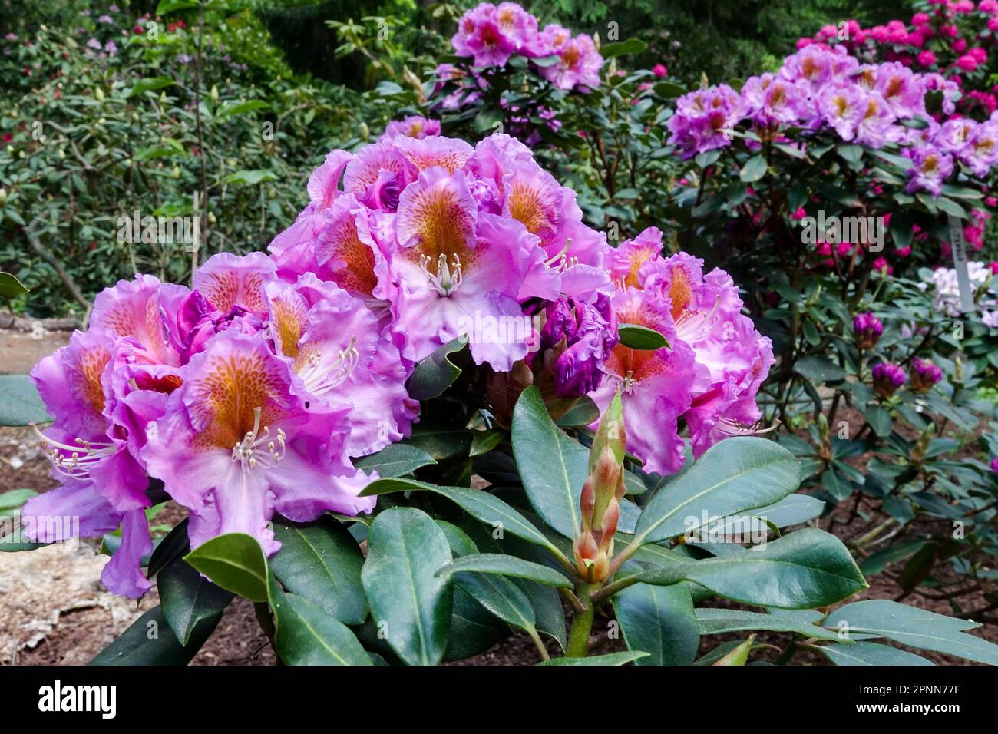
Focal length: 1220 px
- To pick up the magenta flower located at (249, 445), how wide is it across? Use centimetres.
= 10
